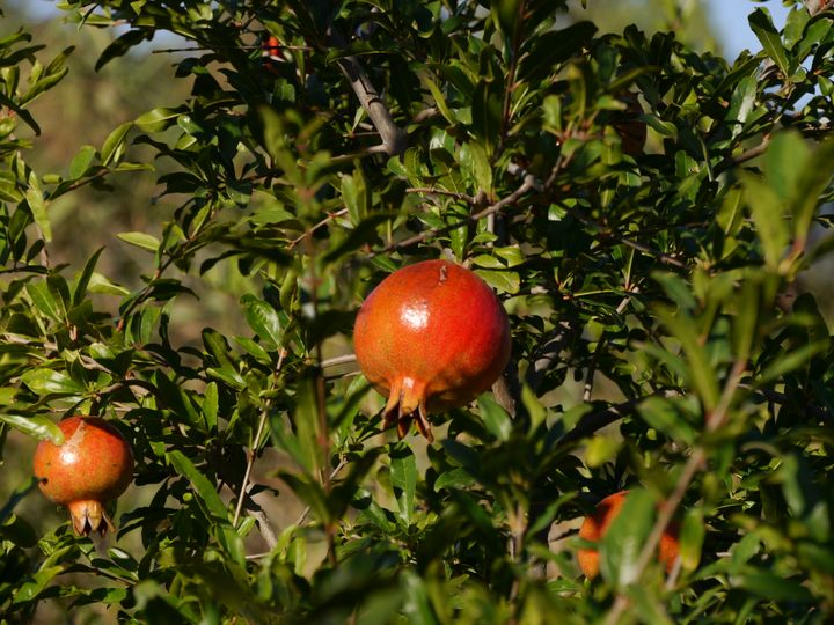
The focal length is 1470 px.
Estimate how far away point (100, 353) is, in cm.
90.0
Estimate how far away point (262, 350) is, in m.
0.935
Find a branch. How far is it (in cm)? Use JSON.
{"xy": [255, 445], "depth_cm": 89.6}
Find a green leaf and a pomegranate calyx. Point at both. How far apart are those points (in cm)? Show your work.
Green leaf: at (211, 506), depth: about 79.7 cm
Pomegranate calyx: at (408, 407), depth: about 74.6 cm
Difference in the image plane: about 12.1 cm
Depth difference = 79.7 - 74.6 = 5.1 cm
Total distance = sqrt(difference in the image plane^2 + depth difference^2) = sqrt(12.1^2 + 5.1^2) = 13.1 cm
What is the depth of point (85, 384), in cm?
90.6
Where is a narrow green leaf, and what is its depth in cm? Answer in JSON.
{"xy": [693, 357], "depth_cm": 58.4}
